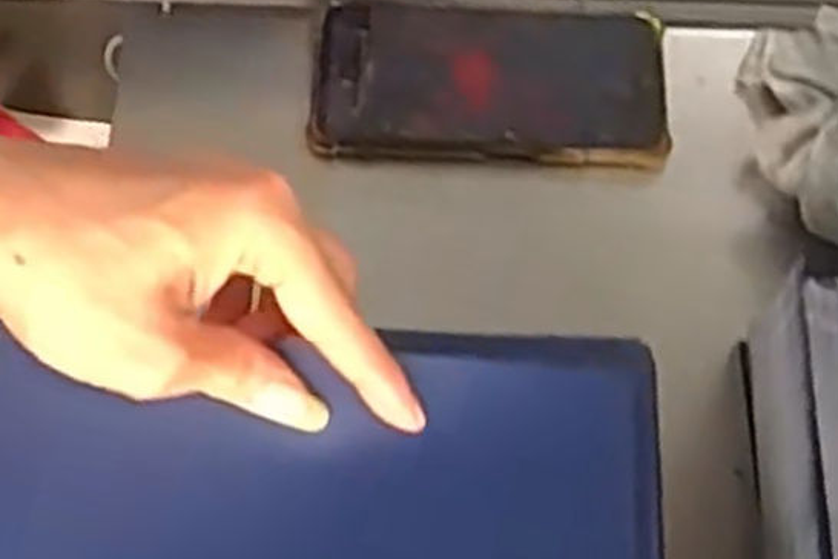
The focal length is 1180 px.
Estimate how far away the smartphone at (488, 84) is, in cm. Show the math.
Opposite edges: (312, 79), (665, 88)
Physical span across the view ~ 16.8 cm
Span in pixels = sqrt((665 - 312)**2 + (88 - 79)**2) = 353 px
Distance from the camera = focal length * physical span / span in pixels = 1180 * 16.8 / 353 = 56.2 cm
